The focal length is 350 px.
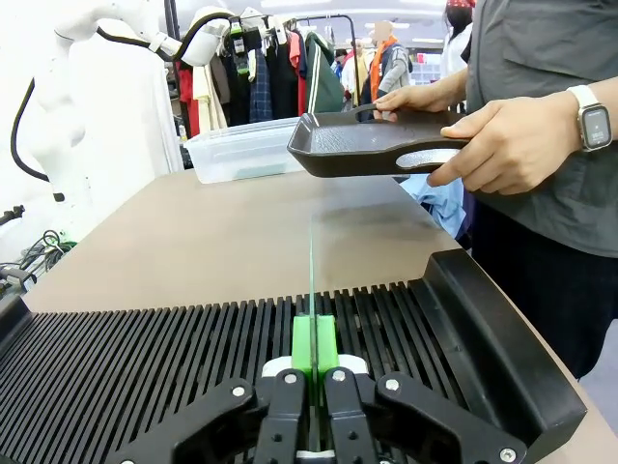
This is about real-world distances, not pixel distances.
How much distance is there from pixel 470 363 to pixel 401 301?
0.087 m

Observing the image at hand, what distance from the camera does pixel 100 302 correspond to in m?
0.338

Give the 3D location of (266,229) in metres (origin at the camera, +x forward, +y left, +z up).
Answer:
(0.476, 0.059, 0.013)

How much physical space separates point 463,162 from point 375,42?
3.363 m

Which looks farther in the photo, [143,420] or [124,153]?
[124,153]

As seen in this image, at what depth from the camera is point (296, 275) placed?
350 millimetres

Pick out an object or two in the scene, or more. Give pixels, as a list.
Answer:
- board (312,280)

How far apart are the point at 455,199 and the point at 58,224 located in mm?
1821

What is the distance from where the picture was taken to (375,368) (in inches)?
8.27

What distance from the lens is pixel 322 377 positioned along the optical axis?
12.6 cm

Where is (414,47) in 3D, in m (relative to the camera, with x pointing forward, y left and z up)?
(8.311, -2.888, 5.258)

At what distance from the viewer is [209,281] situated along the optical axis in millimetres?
357

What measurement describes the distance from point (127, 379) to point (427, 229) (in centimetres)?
35.7

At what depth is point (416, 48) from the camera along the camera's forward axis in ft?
27.514

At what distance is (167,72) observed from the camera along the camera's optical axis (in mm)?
2072

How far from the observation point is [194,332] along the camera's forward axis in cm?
26.3

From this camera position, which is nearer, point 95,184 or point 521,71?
point 521,71

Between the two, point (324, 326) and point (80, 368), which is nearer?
point (324, 326)
